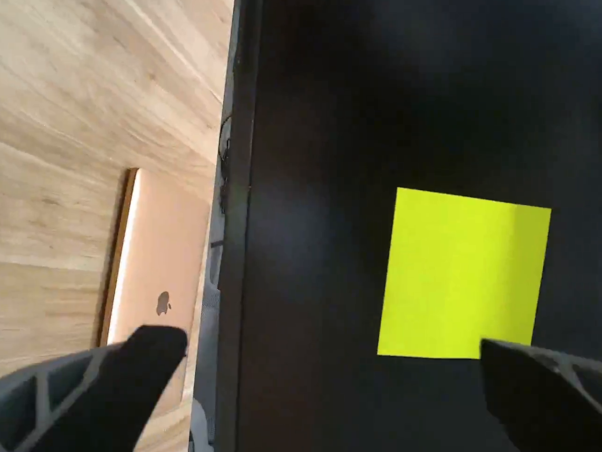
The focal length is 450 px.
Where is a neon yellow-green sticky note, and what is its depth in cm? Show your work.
Location: (464, 275)
Endpoints: (453, 359), (474, 198)
Size in the image = sqrt((474 - 453)**2 + (359 - 198)**2) = 162 px
Actual size ~ 7.7 cm
Distance = focal length * actual size / size in the image = 450 * 7.7 / 162 = 21.4 cm
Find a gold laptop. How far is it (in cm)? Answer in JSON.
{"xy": [159, 279], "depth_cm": 55.6}
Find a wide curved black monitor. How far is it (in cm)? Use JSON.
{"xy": [578, 23], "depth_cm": 20.6}
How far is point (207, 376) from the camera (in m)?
1.013
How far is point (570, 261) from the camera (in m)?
0.208
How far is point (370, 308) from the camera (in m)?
0.232
